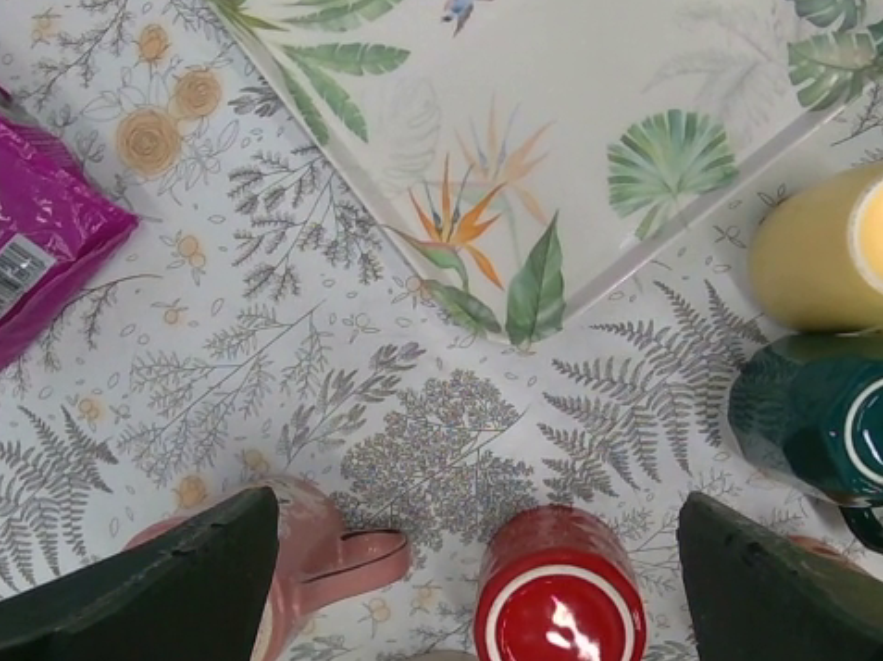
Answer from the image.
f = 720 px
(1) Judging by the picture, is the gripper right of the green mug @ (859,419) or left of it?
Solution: Left.
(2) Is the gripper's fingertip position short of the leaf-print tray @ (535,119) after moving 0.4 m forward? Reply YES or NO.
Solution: NO.
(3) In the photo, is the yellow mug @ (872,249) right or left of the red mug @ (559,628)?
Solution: Right.
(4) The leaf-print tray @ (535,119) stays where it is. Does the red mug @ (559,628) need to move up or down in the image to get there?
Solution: Up.
